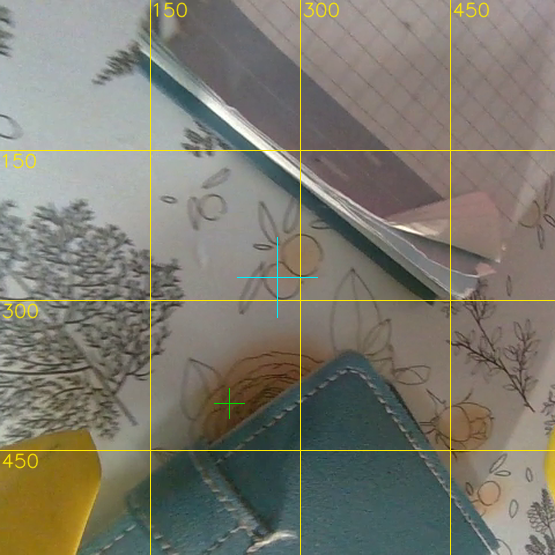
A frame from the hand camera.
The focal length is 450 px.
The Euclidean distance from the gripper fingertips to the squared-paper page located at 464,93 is 85 millimetres.
